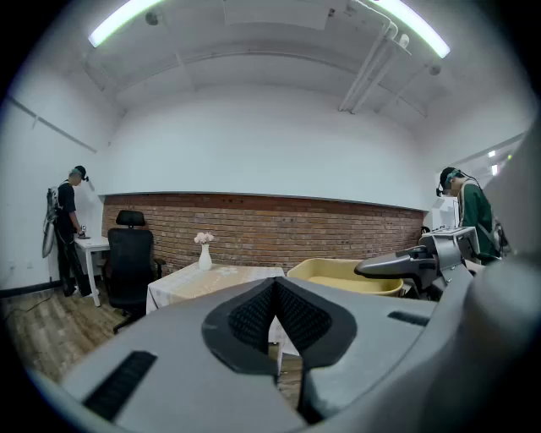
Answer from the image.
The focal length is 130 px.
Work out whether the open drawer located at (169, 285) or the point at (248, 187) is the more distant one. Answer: Not in frame
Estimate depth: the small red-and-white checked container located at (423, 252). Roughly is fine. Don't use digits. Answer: Not found
